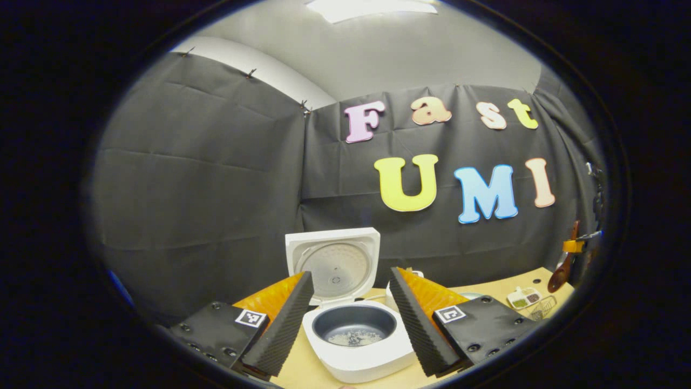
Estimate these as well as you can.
Need the farther of the spot at pixel (x=347, y=92) and the spot at pixel (x=344, y=317) from the camera.
the spot at pixel (x=347, y=92)
What distance separates the spot at pixel (x=459, y=276) from the camera?
662 mm
Estimate the camera's range to the spot at pixel (x=426, y=124).
866 mm
In terms of distance to the camera, which is greater: the spot at pixel (x=459, y=154) or the spot at pixel (x=351, y=110)?
the spot at pixel (x=351, y=110)
What's the z-distance of the spot at pixel (x=351, y=175) from the camera?
1046 mm
Not the pixel distance, the real one: how far is the spot at pixel (x=426, y=124) from the spot at pixel (x=351, y=175)?
595 mm
